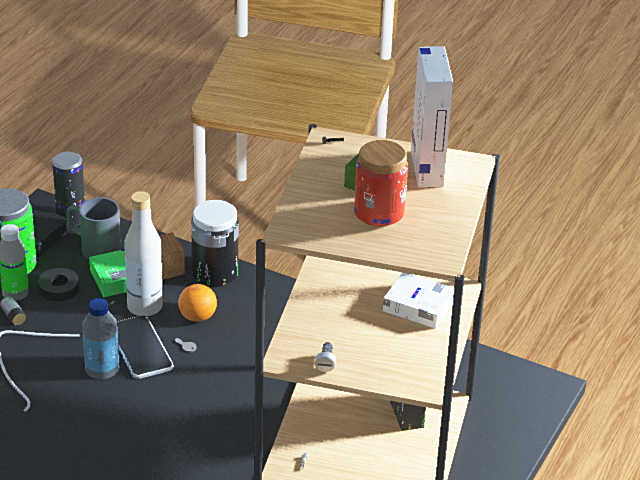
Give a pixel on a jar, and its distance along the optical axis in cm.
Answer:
(381,183), 242.0 cm

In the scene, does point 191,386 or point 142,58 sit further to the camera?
point 142,58

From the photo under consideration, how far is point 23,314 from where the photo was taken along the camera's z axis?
301.0cm

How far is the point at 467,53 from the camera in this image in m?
5.461

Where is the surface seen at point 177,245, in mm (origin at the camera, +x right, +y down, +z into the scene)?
(-248, 10, 3116)

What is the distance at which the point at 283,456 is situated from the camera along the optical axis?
2.777 m

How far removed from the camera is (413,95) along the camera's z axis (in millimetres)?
5266

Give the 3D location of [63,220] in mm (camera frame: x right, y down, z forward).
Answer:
(-459, -35, 3204)

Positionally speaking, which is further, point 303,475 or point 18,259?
point 18,259

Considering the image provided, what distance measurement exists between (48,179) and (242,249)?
2.005ft

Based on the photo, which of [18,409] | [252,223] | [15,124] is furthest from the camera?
[15,124]

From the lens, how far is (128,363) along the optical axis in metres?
2.939

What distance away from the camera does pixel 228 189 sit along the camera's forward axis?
15.973ft

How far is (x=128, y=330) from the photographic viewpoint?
118.28 inches

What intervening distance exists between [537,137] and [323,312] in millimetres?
2533

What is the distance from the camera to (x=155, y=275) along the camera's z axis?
118.28 inches

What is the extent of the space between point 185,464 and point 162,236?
1.680 feet

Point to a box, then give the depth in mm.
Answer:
[109,272], 3090 mm

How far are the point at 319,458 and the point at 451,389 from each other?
351 millimetres
